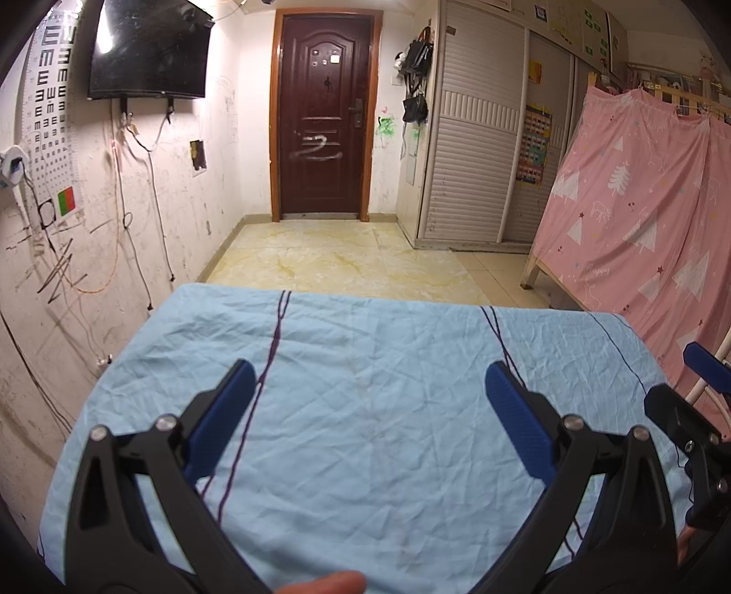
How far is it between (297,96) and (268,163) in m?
0.656

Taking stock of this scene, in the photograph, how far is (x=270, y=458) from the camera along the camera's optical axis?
0.137 meters

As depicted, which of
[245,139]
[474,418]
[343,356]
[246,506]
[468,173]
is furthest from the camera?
[245,139]

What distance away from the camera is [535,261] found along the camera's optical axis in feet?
5.467

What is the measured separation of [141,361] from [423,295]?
1.566 meters

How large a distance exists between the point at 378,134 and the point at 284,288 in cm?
156.3

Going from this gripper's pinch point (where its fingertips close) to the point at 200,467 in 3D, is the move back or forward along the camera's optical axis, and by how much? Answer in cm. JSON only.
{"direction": "back", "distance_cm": 7.3}

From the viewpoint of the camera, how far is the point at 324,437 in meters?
0.155

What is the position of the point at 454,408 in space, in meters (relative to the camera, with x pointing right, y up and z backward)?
(0.059, -0.084, -0.179)

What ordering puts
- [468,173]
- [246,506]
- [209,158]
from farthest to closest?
[468,173] > [209,158] > [246,506]

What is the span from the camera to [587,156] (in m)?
1.154

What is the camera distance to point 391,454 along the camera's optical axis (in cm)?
14.8

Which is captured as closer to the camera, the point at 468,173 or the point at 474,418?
the point at 474,418

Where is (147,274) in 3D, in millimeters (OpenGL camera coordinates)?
(-968, 61, -946)

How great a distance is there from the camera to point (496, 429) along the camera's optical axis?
0.534 ft

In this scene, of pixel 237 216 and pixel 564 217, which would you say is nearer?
pixel 564 217

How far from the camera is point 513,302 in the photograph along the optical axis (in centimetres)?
165.0

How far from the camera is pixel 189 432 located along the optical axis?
61 mm

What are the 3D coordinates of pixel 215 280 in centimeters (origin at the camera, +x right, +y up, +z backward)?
(-98.8, 5.2, -162.2)

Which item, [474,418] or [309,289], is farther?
[309,289]

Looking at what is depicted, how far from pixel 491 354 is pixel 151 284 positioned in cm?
131.5

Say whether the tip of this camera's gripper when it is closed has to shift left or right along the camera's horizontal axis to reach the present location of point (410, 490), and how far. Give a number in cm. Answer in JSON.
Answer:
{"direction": "right", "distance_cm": 2.3}

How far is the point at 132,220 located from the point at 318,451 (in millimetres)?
1196

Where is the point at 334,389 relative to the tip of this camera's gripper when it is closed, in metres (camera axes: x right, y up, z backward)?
(-0.024, -0.036, -0.058)

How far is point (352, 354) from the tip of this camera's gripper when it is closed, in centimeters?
9.0

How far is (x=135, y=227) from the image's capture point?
2.722 ft

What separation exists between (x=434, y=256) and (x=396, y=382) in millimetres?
1983
